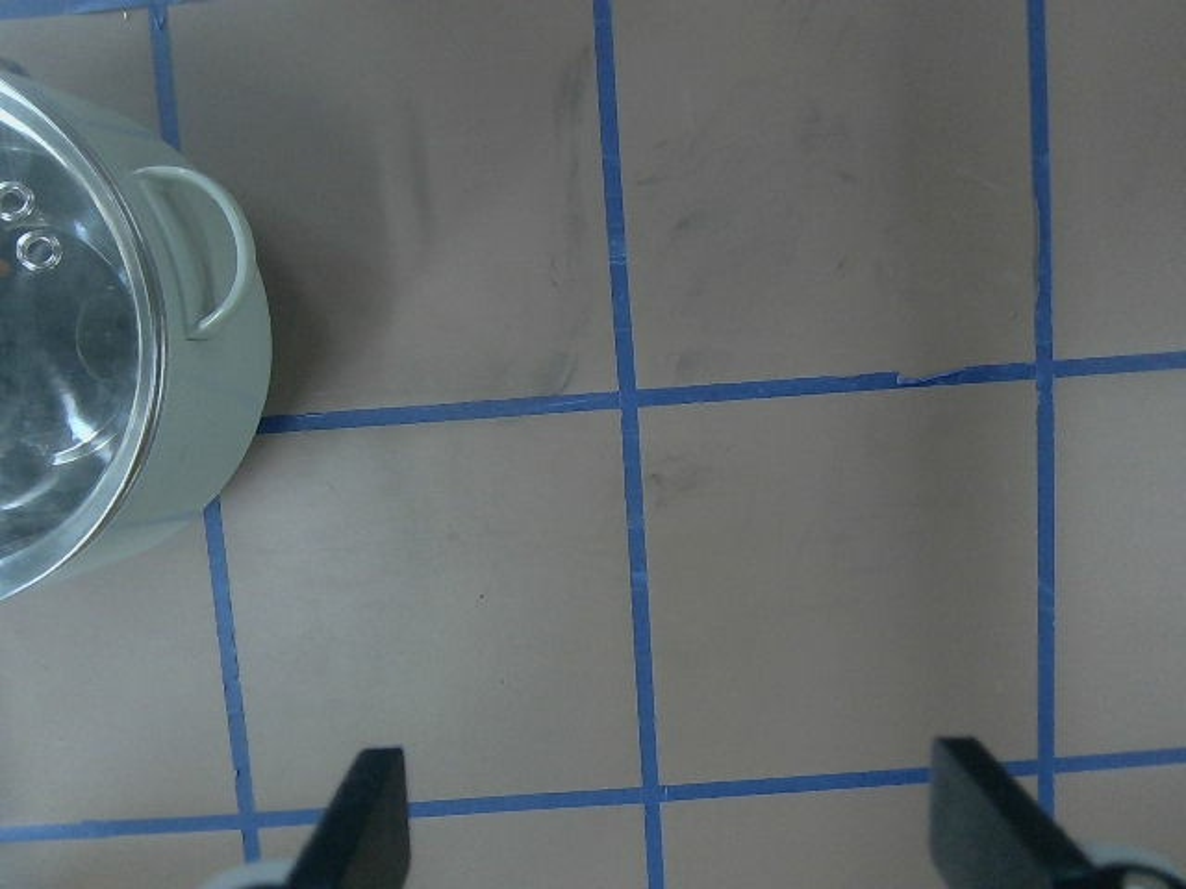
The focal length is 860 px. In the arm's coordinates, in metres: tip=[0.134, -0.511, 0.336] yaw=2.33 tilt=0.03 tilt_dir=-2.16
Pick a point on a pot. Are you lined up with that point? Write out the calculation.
Pot: at (154, 350)
Spot straight below the gripper: (625, 511)
Gap right in the picture ≈ -0.198 m
Gap up in the picture ≈ 0.088 m
Picture right, in the arm's axes = (cos(yaw), sin(yaw)) = (cos(2.33), sin(2.33)) = (-0.688, 0.725)
Picture up, in the arm's axes = (-sin(yaw), cos(yaw)) = (-0.725, -0.688)
Move = gap right * picture right + gap up * picture up = -0.198 * (-0.688, 0.725) + 0.088 * (-0.725, -0.688) = (0.072, -0.204) m
New position = tip + move = (0.134, -0.511) + (0.072, -0.204) = (0.206, -0.715) m
Length of the move = sqrt(0.072^2 + (-0.204)^2) = 0.216 m
Lined up (within 0.02 m)? 0.216 >= 0.02, so no
